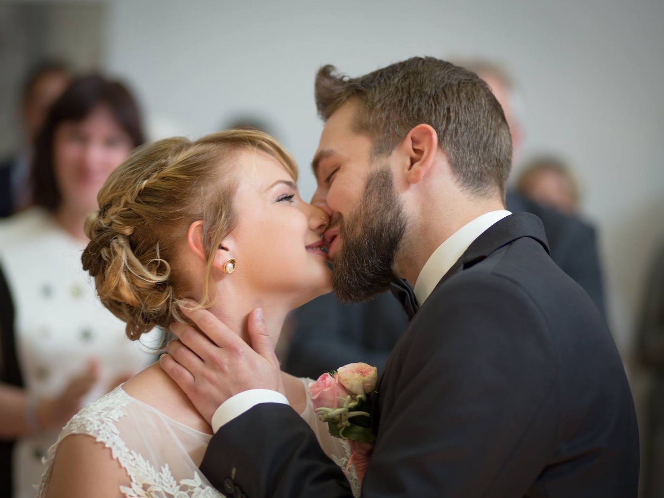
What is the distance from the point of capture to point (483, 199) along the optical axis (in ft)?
5.80

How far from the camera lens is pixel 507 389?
4.26ft

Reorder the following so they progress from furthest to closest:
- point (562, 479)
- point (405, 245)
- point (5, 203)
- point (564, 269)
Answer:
point (5, 203) → point (564, 269) → point (405, 245) → point (562, 479)

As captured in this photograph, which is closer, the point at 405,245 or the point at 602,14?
the point at 405,245

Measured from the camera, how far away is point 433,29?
4.75 meters

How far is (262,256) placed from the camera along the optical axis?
5.88 feet

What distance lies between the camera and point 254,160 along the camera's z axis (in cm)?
187

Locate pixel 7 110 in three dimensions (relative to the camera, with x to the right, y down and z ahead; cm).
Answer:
(-214, -92, 477)

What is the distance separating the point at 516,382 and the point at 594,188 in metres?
3.80

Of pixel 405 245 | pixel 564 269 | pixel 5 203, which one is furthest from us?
pixel 5 203

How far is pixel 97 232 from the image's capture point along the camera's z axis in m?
1.85

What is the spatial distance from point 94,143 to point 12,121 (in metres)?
2.11

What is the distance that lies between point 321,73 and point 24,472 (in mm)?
1935

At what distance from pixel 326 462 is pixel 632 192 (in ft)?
12.8

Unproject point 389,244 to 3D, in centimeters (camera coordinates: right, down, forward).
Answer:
(14, -1, 176)

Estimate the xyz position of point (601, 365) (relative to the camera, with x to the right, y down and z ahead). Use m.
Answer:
(0.53, 0.23, 1.45)

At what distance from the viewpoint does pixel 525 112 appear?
4763mm

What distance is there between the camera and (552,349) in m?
1.34

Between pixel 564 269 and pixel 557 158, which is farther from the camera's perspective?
pixel 557 158

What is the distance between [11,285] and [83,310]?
293mm

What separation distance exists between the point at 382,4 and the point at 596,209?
1946mm

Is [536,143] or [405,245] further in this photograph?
[536,143]

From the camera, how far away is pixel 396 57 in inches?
186
